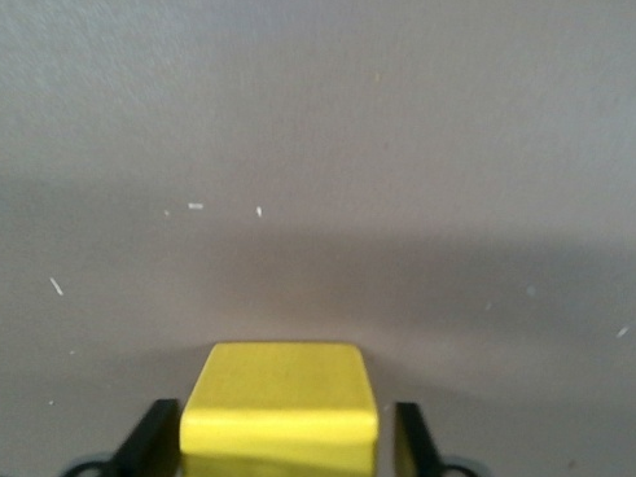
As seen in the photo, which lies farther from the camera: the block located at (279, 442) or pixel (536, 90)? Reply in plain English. Seen from the camera, of the block located at (279, 442) and pixel (536, 90) the further one is pixel (536, 90).
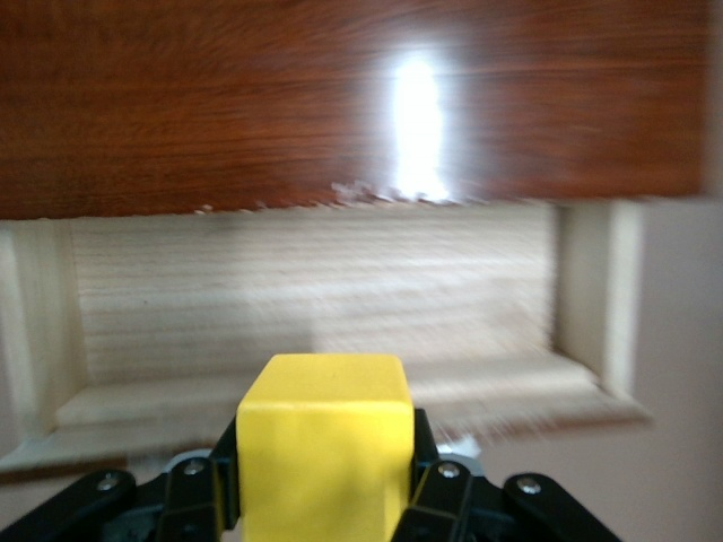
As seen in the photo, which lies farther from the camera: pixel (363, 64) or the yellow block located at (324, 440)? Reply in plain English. Seen from the camera, of pixel (363, 64) and the yellow block located at (324, 440) the further one is pixel (363, 64).
